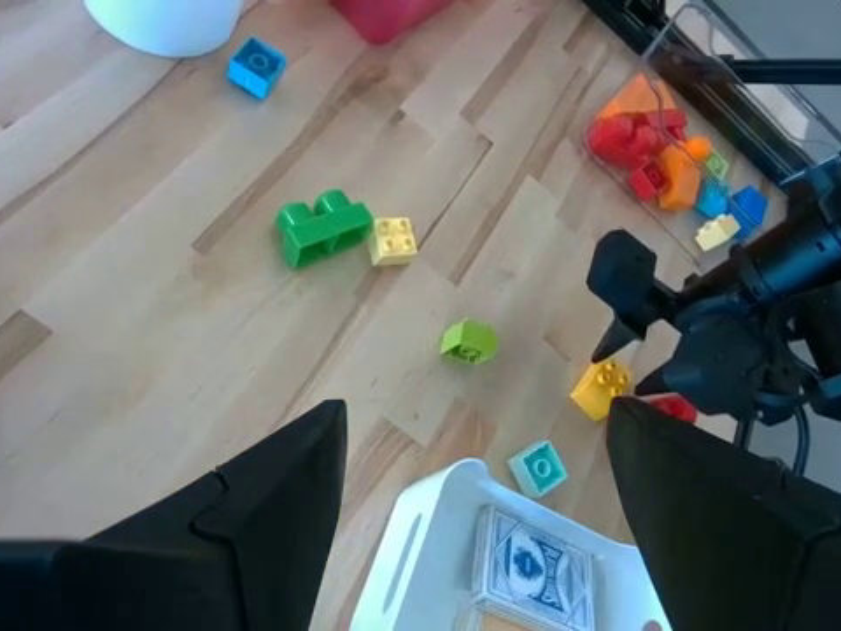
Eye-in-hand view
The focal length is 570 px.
Input: Given the yellow brick near (393, 246), is the teal die near (537, 465) left or right of it in the image?
A) left
B) right
Output: B
Input: Straight-line check: does the green die near (470, 344) lie within 20 cm of the fingertips?
A) Yes
B) No
Output: B
Input: Assuming the green die near (470, 344) stays put, should the teal die near (537, 465) be carried down or up in the picture to reach it?
A) down
B) up
Output: B
